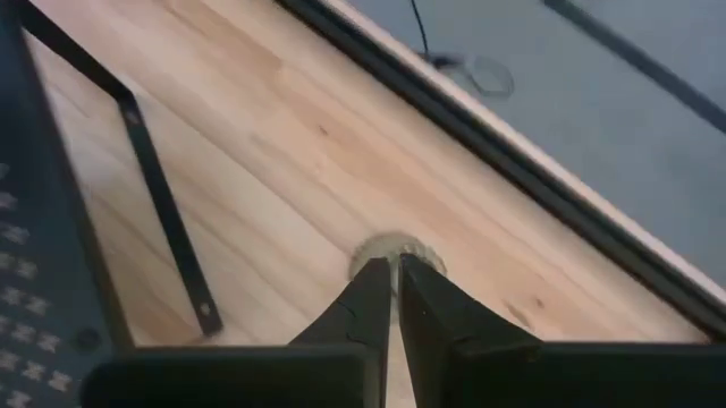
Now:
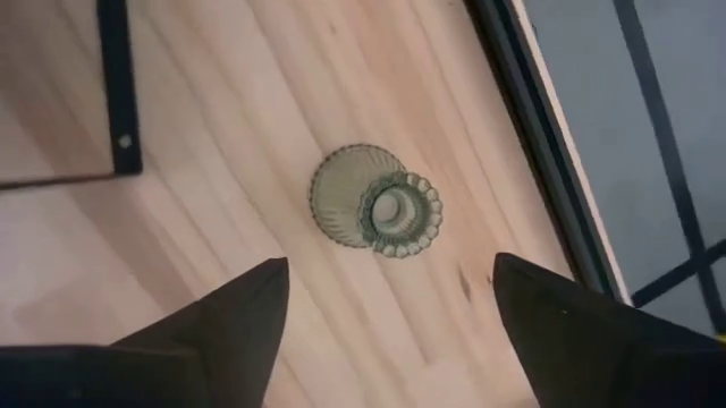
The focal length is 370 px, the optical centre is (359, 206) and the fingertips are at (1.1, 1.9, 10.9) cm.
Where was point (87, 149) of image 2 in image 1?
[181, 325]
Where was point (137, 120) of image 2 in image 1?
[209, 290]
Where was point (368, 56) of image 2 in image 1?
[351, 170]
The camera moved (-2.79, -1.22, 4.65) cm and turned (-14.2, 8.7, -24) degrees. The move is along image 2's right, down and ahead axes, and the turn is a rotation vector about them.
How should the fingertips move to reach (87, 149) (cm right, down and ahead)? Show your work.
Same point in image 1: (181, 325)
Lens distortion: small, but there's too little parallax to triangulate reliably
Depth by eye ~ 21.4 cm
Right of the camera ~ -15.9 cm
Down from the camera ~ -3.4 cm
Offset = (right, down, depth) - fingertips = (-15.9, -3.4, 21.4) - (1.1, 1.9, 10.9) = (-17.0, -5.3, 10.5) cm
Is that point where the fingertips would close? no
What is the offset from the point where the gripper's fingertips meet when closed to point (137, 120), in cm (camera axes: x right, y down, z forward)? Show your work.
Same point in image 1: (209, 290)
Lens distortion: small
Corrected for the turn = (209, 290) rotated by (14.2, -8.7, 24) degrees = (137, 117)
Disparity in y = 117 - 120 = -3 px, too small to triangulate
Depth by eye ~ 21.7 cm
Right of the camera ~ -13.2 cm
Down from the camera ~ -5.1 cm
Offset = (right, down, depth) - fingertips = (-13.2, -5.1, 21.7) - (1.1, 1.9, 10.9) = (-14.3, -7.0, 10.8) cm
Is that point where the fingertips would close? no
